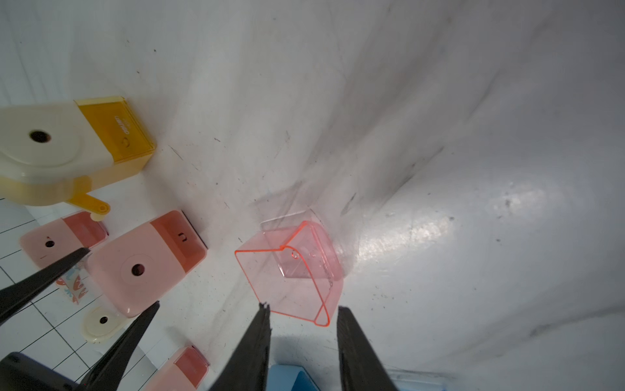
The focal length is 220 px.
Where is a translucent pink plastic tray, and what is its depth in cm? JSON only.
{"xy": [287, 259], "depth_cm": 17.2}
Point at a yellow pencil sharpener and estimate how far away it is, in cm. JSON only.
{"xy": [72, 147], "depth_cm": 14.4}
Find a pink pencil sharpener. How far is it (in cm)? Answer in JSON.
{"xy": [144, 262], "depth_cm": 17.0}
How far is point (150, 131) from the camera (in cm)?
18.7
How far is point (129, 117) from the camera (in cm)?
17.8
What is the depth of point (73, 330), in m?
0.613
